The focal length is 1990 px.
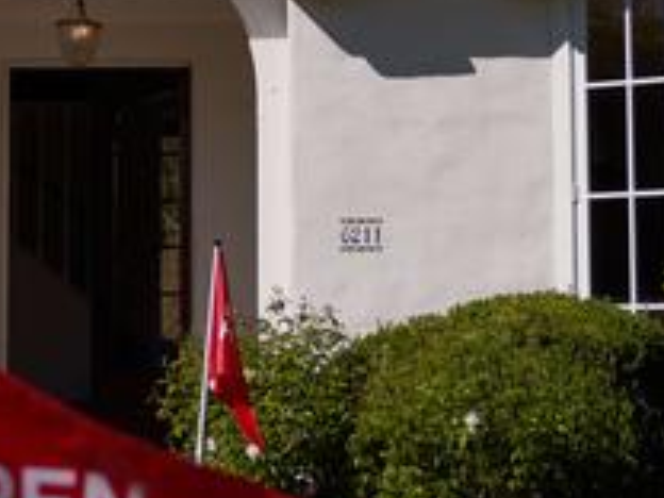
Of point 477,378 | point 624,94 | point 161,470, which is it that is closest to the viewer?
point 161,470

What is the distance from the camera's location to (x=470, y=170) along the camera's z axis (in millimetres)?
10078

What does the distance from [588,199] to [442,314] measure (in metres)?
0.99

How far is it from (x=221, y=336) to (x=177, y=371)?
4.40 ft

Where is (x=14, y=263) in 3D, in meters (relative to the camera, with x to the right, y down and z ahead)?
(-2.02, 0.09, 12.55)

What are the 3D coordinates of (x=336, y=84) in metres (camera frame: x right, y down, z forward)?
(0.02, -0.83, 10.06)

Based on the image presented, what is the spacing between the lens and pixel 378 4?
1013cm

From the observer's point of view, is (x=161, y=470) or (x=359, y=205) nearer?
(x=161, y=470)

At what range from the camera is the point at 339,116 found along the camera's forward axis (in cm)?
1004

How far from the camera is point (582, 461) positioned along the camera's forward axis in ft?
27.3

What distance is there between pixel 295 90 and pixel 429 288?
1.20m

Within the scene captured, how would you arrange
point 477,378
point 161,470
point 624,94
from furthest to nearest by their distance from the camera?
point 624,94 → point 477,378 → point 161,470

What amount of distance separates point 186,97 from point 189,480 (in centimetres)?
933

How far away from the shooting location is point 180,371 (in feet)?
31.2

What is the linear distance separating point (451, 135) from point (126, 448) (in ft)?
24.1

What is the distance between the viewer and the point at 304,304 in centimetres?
984

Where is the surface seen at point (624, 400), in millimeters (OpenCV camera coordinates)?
(1229, 643, 8607)

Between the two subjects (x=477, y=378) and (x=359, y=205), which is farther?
(x=359, y=205)

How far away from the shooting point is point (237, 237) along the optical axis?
38.7 feet

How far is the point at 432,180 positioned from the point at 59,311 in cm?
399

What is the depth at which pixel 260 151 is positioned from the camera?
1040cm

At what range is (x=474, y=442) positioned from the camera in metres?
8.22
